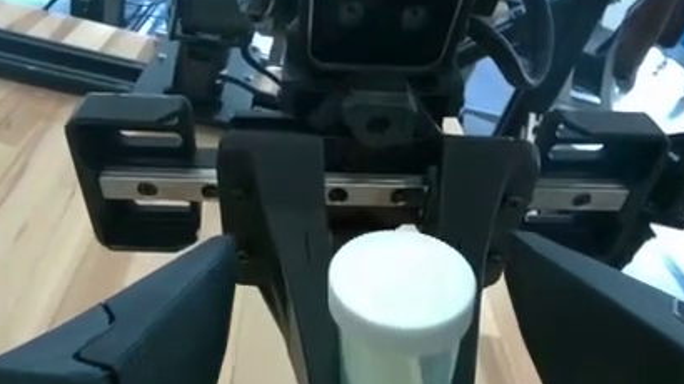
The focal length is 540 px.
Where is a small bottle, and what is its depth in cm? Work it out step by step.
Pixel: (402, 276)
Edges: (341, 344), (457, 344)
Size in the image = 457 - 341 = 116 px
Actual size ≈ 2.1 cm
Depth = focal length * actual size / size in the image = 540 * 2.1 / 116 = 9.8 cm
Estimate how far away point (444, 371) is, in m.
0.099
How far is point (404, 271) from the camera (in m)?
0.099
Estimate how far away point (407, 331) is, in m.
0.089
